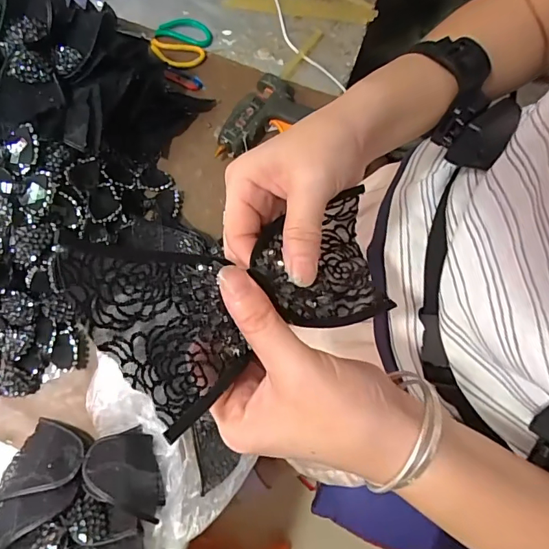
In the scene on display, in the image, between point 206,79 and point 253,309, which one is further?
point 206,79

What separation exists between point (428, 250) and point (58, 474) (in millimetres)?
505

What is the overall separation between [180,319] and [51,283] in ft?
1.252

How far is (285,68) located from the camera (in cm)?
75.2

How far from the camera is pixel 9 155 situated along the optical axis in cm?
52.3

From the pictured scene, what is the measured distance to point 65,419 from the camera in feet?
1.916

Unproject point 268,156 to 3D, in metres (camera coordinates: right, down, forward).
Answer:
(-0.005, -0.073, 0.262)

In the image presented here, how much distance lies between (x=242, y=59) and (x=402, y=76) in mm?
529

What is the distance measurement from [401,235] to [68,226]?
1.378 feet

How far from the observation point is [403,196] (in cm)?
42.6

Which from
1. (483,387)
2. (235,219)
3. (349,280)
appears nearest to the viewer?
(235,219)

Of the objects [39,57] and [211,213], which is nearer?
[39,57]

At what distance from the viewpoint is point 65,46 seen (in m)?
0.532

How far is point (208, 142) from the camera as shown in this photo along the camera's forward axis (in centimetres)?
70.4

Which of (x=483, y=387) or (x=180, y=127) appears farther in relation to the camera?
(x=180, y=127)

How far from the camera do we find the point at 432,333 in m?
0.380

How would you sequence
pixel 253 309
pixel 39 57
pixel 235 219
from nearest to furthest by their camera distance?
pixel 253 309 < pixel 235 219 < pixel 39 57

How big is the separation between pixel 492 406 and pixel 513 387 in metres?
0.019

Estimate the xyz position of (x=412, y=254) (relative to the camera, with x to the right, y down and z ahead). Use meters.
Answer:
(0.112, -0.022, 0.401)

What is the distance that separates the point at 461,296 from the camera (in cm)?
33.5

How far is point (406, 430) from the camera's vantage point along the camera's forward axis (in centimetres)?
23.2

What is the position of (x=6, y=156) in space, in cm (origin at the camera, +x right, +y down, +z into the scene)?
(-36.0, -15.8, 52.4)

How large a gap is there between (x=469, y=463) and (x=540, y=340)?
8.8cm
